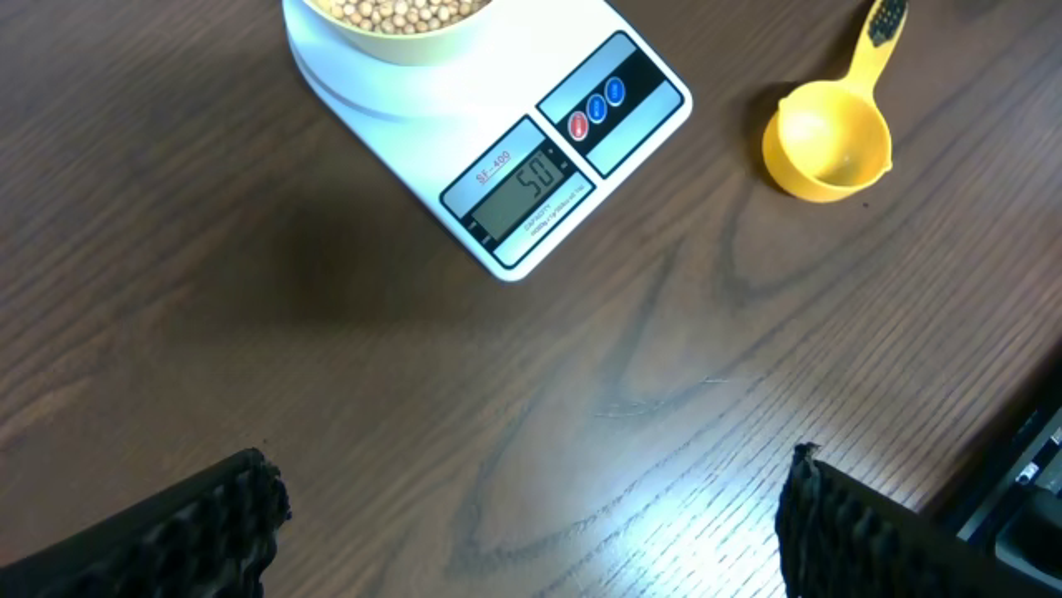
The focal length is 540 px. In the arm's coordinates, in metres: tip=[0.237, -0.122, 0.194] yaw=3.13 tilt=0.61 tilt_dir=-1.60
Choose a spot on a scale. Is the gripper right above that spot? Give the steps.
Scale: pixel (515, 130)
Going straight down, the gripper lands at: (527, 417)
Offset right in the picture ~ -0.010 m
Offset up in the picture ~ 0.154 m
Picture right, in the arm's axes = (cos(yaw), sin(yaw)) = (cos(3.13), sin(3.13)) = (-1.000, 0.012)
Picture up, in the arm's axes = (-sin(yaw), cos(yaw)) = (-0.012, -1.000)
Move = offset right * picture right + offset up * picture up = -0.010 * (-1.000, 0.012) + 0.154 * (-0.012, -1.000) = (0.008, -0.154) m
Goal = tip + move = (0.237, -0.122) + (0.008, -0.154) = (0.245, -0.276) m
Length of the move = sqrt(0.008**2 + (-0.154)**2) = 0.154 m
Lined up (within 0.02 m)? 0.154 >= 0.02, so no
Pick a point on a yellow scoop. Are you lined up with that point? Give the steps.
Yellow scoop: pixel (827, 142)
Going straight down, the gripper lands at: (527, 417)
Offset right in the picture ~ 0.169 m
Offset up in the picture ~ 0.157 m
Picture right, in the arm's axes = (cos(yaw), sin(yaw)) = (cos(3.13), sin(3.13)) = (-1.000, 0.012)
Picture up, in the arm's axes = (-sin(yaw), cos(yaw)) = (-0.012, -1.000)
Move = offset right * picture right + offset up * picture up = 0.169 * (-1.000, 0.012) + 0.157 * (-0.012, -1.000) = (-0.171, -0.155) m
Goal = tip + move = (0.237, -0.122) + (-0.171, -0.155) = (0.066, -0.277) m
Length of the move = sqrt((-0.171)**2 + (-0.155)**2) = 0.231 m
Lined up (within 0.02 m)? 0.231 >= 0.02, so no
